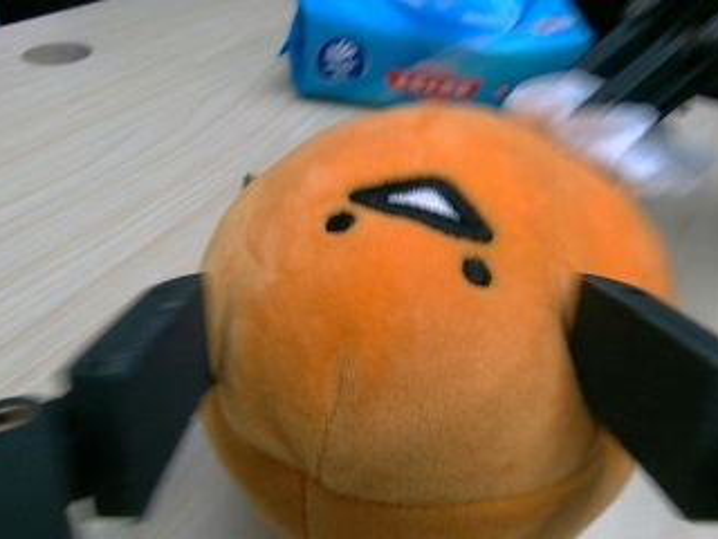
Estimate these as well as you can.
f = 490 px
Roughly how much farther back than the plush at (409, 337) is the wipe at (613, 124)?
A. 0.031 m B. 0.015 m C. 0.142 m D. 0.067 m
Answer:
D
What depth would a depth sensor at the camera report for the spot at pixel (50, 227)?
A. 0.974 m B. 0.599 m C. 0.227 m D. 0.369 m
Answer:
C
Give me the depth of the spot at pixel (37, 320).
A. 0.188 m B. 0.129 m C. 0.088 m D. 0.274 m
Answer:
A
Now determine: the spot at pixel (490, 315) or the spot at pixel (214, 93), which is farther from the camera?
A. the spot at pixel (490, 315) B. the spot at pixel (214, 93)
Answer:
B
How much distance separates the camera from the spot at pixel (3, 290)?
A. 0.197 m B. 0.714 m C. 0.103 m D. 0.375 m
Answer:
A
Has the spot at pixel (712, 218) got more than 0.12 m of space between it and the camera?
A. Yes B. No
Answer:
A
